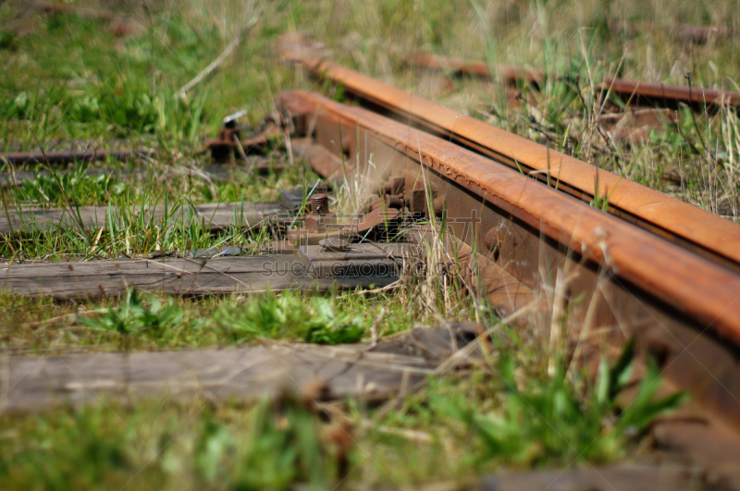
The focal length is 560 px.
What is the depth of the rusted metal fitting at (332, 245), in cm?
234.6
